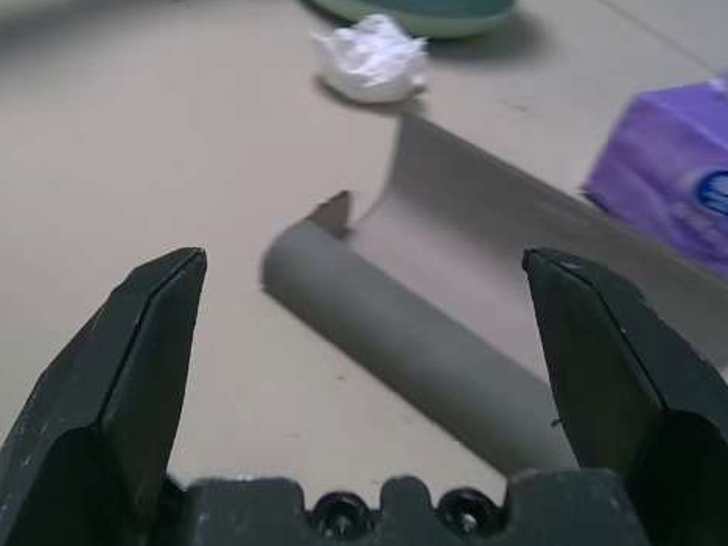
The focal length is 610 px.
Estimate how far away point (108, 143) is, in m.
0.297
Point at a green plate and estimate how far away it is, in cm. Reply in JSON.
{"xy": [425, 11], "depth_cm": 43.0}
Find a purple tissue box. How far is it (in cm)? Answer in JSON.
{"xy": [691, 170], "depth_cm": 28.7}
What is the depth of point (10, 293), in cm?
22.1
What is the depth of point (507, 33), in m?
0.508
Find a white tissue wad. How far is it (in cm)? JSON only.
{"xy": [374, 63], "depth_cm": 35.1}
